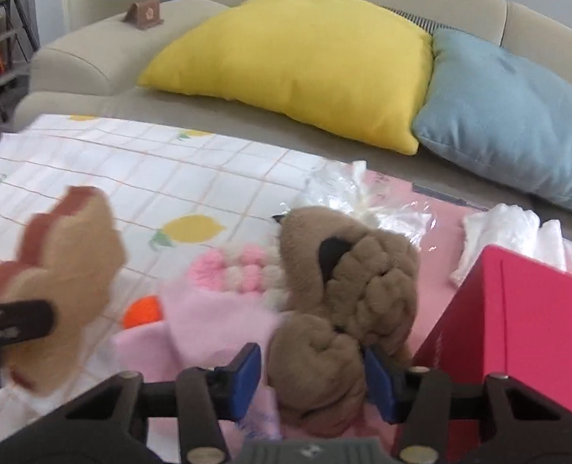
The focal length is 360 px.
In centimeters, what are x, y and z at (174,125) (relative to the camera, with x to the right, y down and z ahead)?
(-16.4, -15.8, 50.2)

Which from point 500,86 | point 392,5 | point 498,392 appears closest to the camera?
point 498,392

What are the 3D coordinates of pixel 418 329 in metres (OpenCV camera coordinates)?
(0.103, 0.075, 0.263)

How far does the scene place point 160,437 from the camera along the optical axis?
18.8cm

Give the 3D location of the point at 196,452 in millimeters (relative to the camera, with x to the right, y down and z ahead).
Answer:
(-16, 38, 54)

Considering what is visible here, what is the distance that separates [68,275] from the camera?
174 millimetres

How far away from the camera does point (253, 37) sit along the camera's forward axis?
475mm

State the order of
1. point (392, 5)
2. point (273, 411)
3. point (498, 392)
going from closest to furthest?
1. point (498, 392)
2. point (273, 411)
3. point (392, 5)

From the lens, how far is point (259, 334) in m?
0.19

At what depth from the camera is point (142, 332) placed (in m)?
0.19

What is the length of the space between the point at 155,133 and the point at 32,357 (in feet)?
1.21

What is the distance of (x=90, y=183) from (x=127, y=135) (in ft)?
0.35

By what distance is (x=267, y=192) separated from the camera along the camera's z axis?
0.36 meters

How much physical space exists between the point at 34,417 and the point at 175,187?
26.1cm

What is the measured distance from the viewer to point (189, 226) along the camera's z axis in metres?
0.33

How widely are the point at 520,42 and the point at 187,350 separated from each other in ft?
3.75

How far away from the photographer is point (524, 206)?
0.42 m

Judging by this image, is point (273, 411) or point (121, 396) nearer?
point (121, 396)

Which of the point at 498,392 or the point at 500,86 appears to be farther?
the point at 500,86

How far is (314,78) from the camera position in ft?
1.41

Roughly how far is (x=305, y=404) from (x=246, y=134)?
38.2 cm

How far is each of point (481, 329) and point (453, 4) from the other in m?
1.08

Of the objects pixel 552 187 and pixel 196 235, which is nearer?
pixel 196 235
